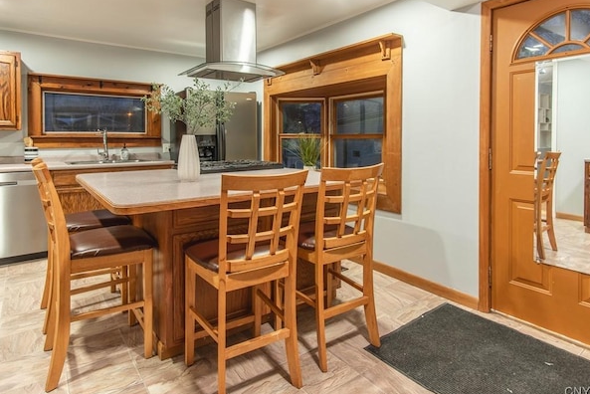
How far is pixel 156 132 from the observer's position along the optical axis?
5021mm

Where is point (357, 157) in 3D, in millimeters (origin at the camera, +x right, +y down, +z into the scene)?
(734, -462, 4449)

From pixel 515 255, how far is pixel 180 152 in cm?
235

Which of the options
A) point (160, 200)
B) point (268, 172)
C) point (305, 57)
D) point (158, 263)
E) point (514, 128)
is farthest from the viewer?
point (305, 57)

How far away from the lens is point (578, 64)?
2.22 meters

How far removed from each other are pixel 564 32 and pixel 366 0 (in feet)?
5.12

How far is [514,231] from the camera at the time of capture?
2589 mm

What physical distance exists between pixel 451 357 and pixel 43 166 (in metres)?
2.38

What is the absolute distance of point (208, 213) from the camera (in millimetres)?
2075

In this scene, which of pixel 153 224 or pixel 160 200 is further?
pixel 153 224

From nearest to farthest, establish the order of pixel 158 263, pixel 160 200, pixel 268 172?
pixel 160 200 → pixel 158 263 → pixel 268 172

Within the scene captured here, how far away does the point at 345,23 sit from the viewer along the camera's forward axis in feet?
12.2

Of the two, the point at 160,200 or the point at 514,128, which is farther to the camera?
the point at 514,128

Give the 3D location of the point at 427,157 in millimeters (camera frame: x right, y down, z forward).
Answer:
(1058, -315, 3046)

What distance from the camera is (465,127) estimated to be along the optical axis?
2.77m

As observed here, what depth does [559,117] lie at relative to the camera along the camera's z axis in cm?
232

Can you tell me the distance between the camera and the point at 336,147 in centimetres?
470

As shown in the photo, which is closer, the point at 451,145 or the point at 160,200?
the point at 160,200

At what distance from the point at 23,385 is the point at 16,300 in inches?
49.1

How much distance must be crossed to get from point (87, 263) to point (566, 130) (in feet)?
9.17

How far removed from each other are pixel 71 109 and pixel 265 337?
403cm

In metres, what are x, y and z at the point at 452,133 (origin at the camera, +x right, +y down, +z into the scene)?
(1.18, -0.47, 2.86)

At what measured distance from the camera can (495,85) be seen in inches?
102
